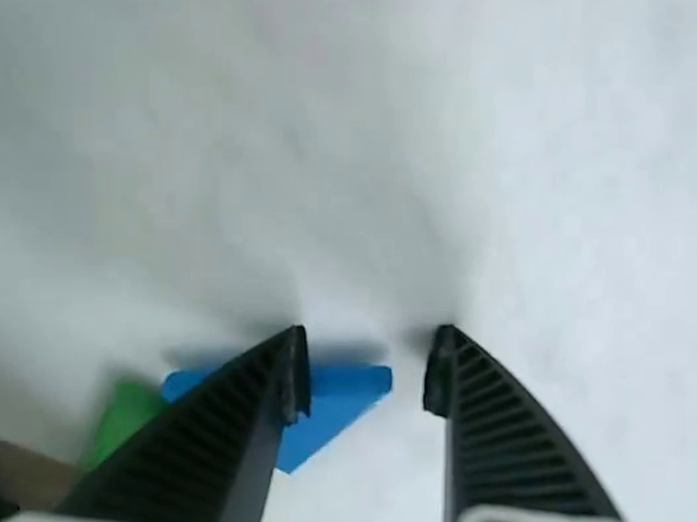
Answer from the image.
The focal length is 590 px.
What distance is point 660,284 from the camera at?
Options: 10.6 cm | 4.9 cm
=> 10.6 cm
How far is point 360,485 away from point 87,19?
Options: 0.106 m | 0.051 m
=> 0.106 m
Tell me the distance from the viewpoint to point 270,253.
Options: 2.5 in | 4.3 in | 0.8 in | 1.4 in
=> 4.3 in
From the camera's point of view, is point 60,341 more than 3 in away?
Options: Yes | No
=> Yes
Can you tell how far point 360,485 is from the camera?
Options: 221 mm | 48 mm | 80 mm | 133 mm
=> 133 mm
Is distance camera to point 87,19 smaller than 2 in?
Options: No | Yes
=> No
